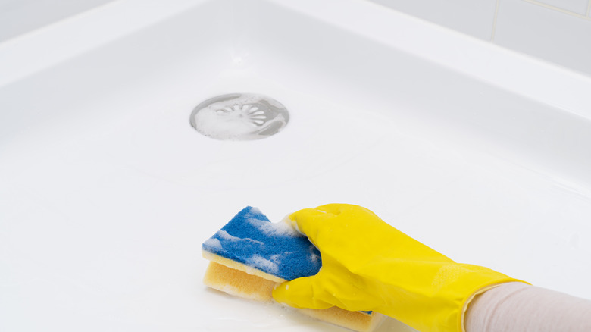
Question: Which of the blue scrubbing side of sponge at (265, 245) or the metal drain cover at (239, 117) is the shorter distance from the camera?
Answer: The blue scrubbing side of sponge

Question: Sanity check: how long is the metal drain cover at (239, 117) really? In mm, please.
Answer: 113 mm

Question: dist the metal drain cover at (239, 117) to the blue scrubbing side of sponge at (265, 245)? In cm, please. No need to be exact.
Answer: 29 cm

